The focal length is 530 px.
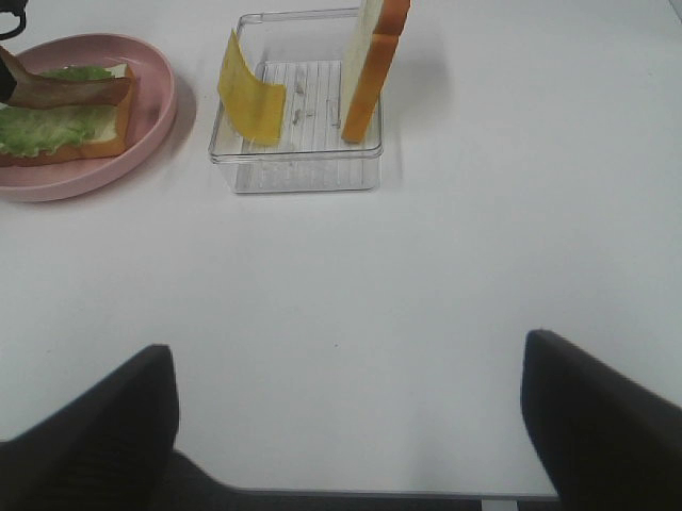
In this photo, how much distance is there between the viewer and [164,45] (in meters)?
0.579

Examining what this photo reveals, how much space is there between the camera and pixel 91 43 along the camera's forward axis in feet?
1.797

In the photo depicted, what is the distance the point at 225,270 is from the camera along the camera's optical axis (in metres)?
0.404

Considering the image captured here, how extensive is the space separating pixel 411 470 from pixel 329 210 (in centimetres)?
20.3

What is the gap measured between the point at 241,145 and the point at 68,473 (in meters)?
0.417

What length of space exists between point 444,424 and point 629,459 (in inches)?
10.19

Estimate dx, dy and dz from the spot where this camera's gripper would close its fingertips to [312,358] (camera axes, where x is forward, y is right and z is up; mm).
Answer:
(237, -19, -50)

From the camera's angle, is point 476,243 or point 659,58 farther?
point 659,58

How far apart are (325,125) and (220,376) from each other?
0.243 meters

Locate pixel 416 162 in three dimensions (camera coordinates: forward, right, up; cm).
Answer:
(45.2, 6.4, 6.3)

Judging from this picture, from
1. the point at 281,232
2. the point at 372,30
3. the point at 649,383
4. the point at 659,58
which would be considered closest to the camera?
the point at 649,383

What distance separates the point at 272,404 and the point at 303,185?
0.581 ft

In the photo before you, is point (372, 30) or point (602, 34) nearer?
point (372, 30)

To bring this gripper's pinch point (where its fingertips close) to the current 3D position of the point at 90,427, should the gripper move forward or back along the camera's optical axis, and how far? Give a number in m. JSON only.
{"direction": "back", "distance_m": 0.037}

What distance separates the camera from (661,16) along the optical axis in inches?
21.32

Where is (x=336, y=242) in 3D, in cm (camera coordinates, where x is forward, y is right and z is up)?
(41.1, -0.4, -0.4)

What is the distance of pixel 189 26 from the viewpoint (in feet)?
1.955

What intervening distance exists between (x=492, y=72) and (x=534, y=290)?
23.8 cm

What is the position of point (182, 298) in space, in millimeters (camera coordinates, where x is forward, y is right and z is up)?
(393, -117, -46)

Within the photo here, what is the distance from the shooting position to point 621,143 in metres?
0.446

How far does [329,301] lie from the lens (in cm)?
38.1

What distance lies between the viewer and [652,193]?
414 millimetres

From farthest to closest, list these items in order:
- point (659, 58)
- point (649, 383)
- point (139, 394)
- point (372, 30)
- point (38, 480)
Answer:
point (659, 58) > point (372, 30) > point (649, 383) > point (139, 394) > point (38, 480)

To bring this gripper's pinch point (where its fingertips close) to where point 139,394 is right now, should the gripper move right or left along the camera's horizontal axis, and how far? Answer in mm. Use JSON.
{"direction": "left", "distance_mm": 38}

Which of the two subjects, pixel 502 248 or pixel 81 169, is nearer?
pixel 502 248

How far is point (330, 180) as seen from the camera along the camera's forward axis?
43.2cm

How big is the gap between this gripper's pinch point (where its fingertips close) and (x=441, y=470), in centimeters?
22.7
